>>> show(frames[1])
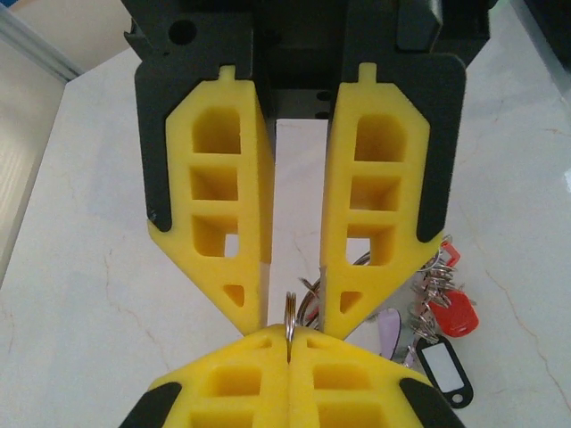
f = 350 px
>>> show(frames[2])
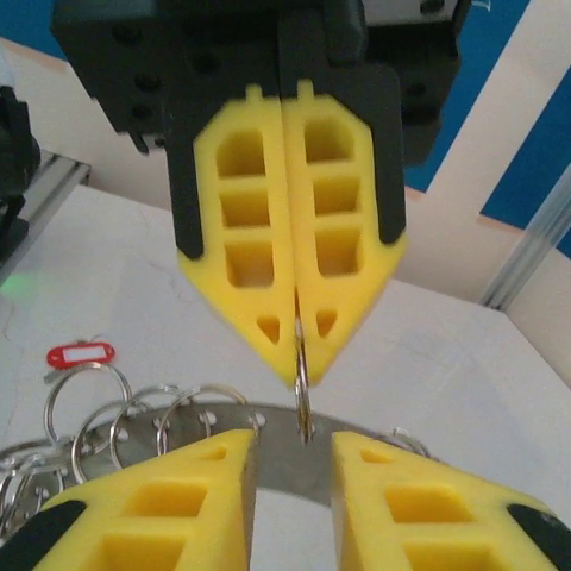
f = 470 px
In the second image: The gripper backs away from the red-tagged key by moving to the right.
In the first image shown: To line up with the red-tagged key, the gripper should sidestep right.
